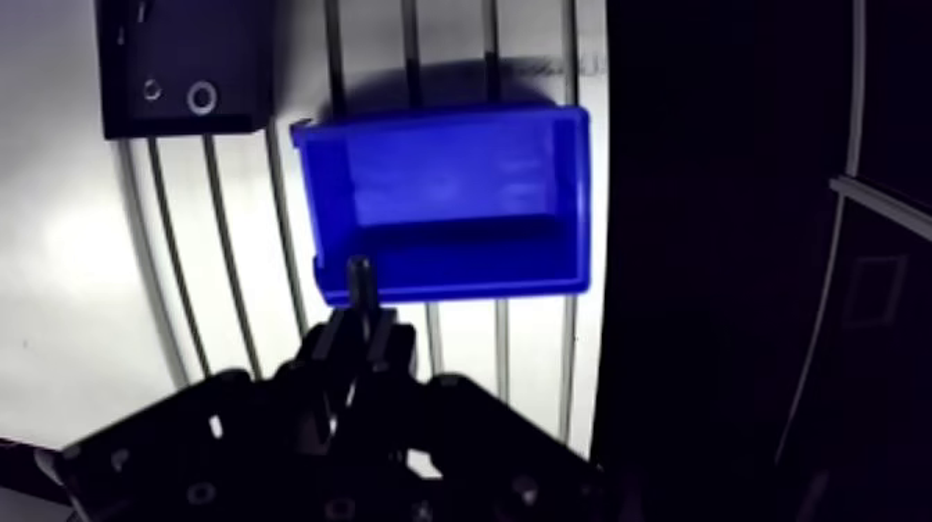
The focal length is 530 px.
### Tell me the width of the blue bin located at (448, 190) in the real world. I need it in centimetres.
10 cm

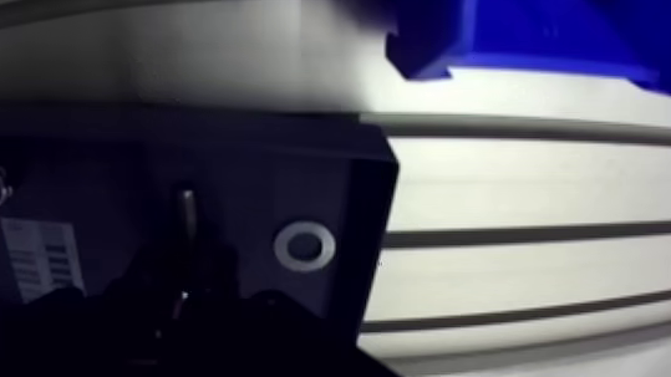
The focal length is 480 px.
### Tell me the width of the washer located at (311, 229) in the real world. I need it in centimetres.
2 cm

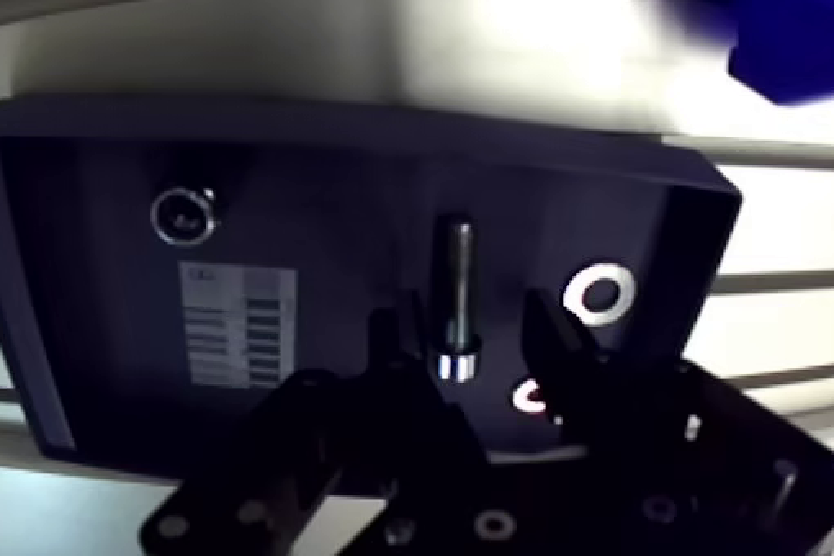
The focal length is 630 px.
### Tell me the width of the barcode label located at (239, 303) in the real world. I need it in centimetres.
4 cm

